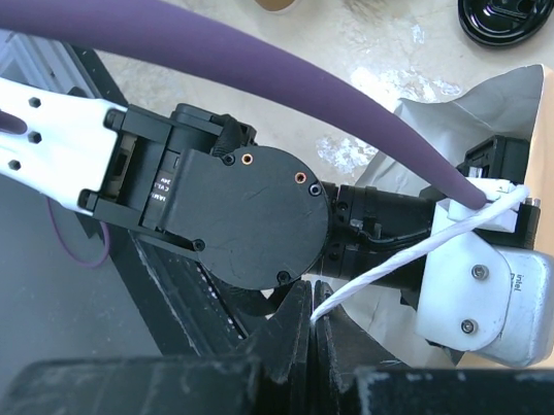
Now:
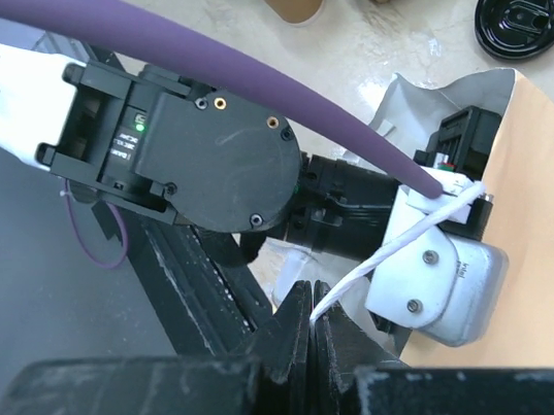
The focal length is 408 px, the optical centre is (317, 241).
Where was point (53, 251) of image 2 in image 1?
[34, 251]
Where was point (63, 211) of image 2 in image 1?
[43, 211]
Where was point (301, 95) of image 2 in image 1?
moved
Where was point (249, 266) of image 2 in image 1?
hidden
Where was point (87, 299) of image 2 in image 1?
[69, 298]
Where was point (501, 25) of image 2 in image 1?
[486, 10]
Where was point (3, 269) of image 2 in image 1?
out of view
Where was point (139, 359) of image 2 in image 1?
on the gripper
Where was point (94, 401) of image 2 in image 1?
on the gripper
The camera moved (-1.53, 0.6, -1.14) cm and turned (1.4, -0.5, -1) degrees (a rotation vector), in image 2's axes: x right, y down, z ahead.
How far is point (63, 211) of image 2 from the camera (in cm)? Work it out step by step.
In image 1: (43, 211)
Lens distortion: small
Without the rotation = (43, 211) rotated by (-1.4, 0.5, 1) degrees = (49, 216)
Shift in x = 49 - 63 = -14 px
Pixels from centre = 49 - 317 = -268 px
Depth = (focal length * move right - pixels from centre * move ahead) / shift = (408 * (-1.53) - (-268) * (-1.14)) / (-14) = (-624.24 - 305.52) / (-14) = -929.76 / (-14) = 66.4 cm
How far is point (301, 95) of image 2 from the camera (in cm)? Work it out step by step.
In image 1: it moved, so can't triangulate
Depth: about 8.2 cm
